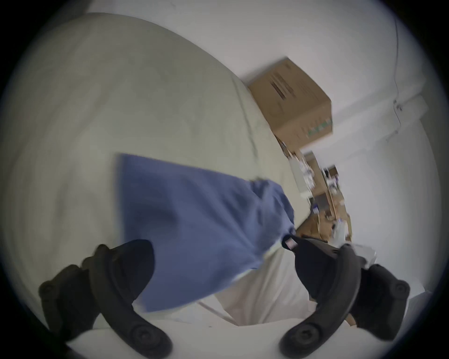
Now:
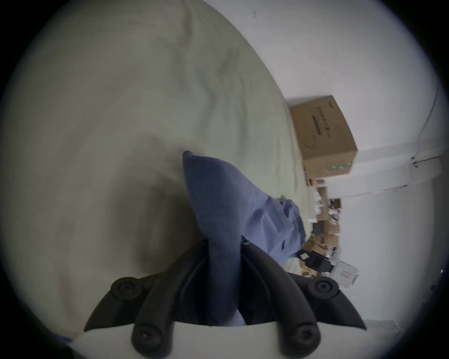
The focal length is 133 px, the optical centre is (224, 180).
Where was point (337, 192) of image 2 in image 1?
[328, 158]
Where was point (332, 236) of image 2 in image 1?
[337, 206]
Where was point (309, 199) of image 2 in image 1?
[294, 172]
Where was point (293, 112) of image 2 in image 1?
[251, 87]
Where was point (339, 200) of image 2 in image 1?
[334, 167]
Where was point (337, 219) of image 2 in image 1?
[337, 188]
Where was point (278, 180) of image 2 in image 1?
[195, 142]
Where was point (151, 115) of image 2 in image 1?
out of view
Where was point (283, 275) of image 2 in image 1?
on the gripper
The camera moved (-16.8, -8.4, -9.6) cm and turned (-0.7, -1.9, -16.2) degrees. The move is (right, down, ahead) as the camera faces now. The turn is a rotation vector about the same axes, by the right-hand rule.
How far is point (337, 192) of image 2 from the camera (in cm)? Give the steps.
Match in image 1: (328, 158)
Lens distortion: too large to triangulate
Estimated depth ~ 228.8 cm
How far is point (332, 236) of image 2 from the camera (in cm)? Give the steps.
Match in image 1: (337, 206)
Lens distortion: too large to triangulate
Estimated depth ~ 181.7 cm
